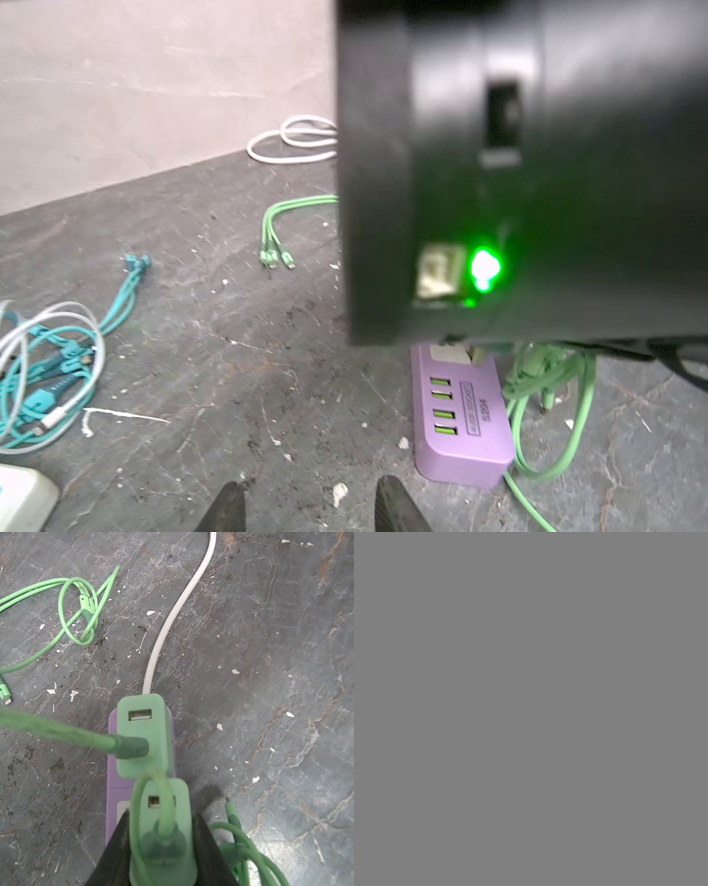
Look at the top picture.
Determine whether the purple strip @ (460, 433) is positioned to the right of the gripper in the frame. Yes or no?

yes

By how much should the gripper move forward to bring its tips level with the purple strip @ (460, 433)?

The remaining forward travel before the fingers are even with the purple strip @ (460, 433) is 3.5 inches.

